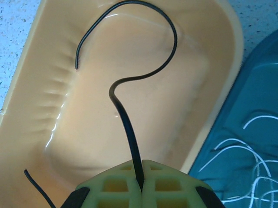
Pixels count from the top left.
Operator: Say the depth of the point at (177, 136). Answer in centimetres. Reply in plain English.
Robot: Relative to the camera, the point at (177, 136) sits at a depth of 17.4 centimetres.
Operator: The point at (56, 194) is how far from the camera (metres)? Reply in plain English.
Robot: The camera sees the point at (56, 194) at a depth of 0.193 metres.
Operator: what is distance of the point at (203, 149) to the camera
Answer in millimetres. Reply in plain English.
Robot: From the viewpoint of this photo, the point at (203, 149) is 173 millimetres away.
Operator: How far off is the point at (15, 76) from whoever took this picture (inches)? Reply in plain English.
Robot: Along the camera's viewing axis, the point at (15, 76) is 5.8 inches out.
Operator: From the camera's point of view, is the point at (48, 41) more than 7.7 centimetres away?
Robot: yes
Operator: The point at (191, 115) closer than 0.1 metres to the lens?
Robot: no
